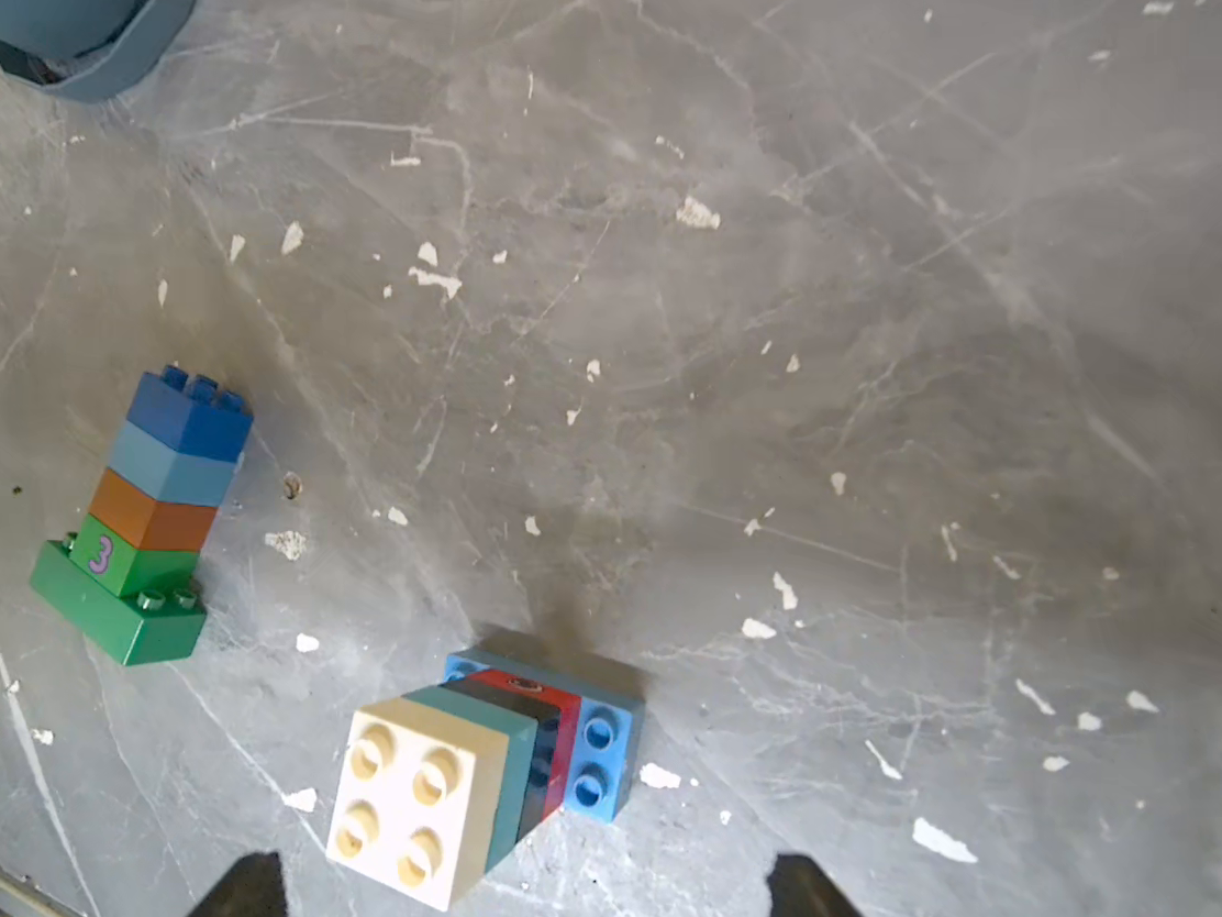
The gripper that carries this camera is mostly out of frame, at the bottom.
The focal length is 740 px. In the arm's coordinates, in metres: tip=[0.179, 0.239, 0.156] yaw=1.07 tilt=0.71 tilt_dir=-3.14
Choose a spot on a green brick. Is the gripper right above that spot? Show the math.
Green brick: pixel (145, 627)
Spot straight below the gripper: (696, 714)
Error right in the picture: about -0.196 m
Error up in the picture: about 0.021 m
Picture right, in the arm's axes = (cos(yaw), sin(yaw)) = (cos(1.07), sin(1.07)) = (0.480, 0.877)
Picture up, in the arm's axes = (-sin(yaw), cos(yaw)) = (-0.877, 0.480)
Move = error right * picture right + error up * picture up = -0.196 * (0.480, 0.877) + 0.021 * (-0.877, 0.480) = (-0.112, -0.162) m
Target = tip + move = (0.179, 0.239) + (-0.112, -0.162) = (0.067, 0.077) m
Distance to move = sqrt((-0.112)^2 + (-0.162)^2) = 0.197 m
Lined up (within 0.02 m)? 0.197 >= 0.02, so no
